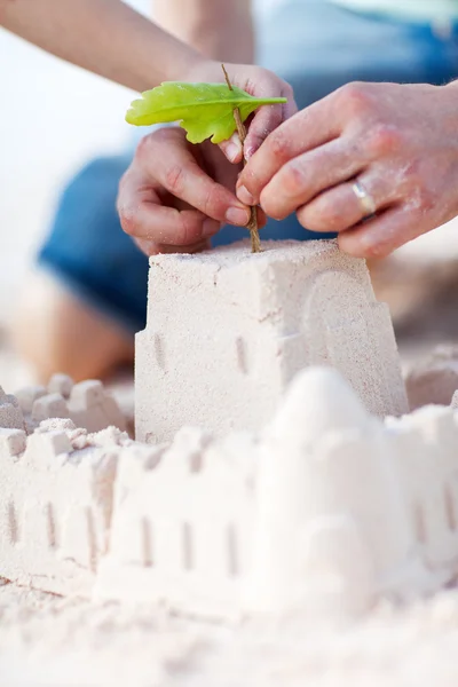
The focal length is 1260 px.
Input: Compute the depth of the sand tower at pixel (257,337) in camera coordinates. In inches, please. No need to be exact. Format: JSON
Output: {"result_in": 27}
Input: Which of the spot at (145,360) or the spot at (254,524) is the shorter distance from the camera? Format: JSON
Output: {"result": "spot at (254,524)"}
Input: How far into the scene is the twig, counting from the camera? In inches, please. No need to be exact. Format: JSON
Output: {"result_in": 29}
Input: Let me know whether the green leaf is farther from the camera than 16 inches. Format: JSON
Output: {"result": true}
